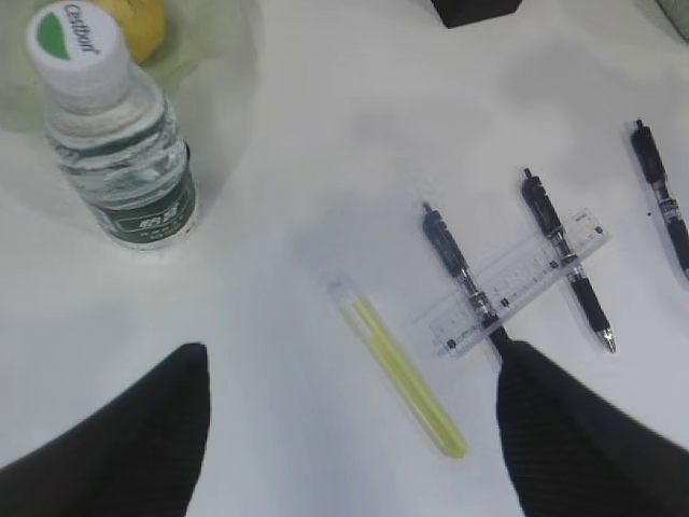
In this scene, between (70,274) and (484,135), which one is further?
(484,135)

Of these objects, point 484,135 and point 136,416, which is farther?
point 484,135

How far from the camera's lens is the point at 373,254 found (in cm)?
36.9

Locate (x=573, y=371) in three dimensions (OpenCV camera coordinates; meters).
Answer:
(0.156, 0.089, 0.364)

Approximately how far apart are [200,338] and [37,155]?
16.5 centimetres

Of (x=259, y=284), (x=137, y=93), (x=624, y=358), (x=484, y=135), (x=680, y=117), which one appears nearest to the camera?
(x=137, y=93)

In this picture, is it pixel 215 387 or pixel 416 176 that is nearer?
pixel 215 387

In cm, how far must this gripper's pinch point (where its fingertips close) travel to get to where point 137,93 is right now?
16.4

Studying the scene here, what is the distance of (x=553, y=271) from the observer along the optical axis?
1.251ft

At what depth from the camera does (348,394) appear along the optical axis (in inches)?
13.10

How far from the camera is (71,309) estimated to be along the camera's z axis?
1.059ft

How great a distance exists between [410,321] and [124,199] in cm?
19.5

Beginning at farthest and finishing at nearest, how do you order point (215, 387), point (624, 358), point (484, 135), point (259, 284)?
1. point (484, 135)
2. point (624, 358)
3. point (259, 284)
4. point (215, 387)

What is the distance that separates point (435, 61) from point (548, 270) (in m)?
0.193

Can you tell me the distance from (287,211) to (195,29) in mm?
151

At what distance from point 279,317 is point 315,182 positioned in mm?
102

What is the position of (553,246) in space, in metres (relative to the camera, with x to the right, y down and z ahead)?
(0.153, 0.004, 0.390)

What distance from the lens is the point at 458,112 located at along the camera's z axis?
1.397ft

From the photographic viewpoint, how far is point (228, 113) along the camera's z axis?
1.276 ft

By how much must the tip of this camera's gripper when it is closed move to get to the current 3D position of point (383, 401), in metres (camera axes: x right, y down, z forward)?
(0.022, 0.070, 0.215)

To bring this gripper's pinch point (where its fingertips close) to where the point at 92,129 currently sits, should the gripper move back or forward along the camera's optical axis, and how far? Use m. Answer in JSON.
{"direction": "forward", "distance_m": 0.097}

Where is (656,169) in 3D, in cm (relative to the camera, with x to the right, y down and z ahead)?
(24.8, -5.7, 42.5)

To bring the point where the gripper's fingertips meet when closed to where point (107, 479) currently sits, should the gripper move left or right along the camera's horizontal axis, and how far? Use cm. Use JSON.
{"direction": "left", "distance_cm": 3.4}

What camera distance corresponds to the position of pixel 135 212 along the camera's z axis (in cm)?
27.5

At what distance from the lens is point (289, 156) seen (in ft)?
1.264

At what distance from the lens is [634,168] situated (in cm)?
43.4

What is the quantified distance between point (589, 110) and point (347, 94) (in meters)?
0.206
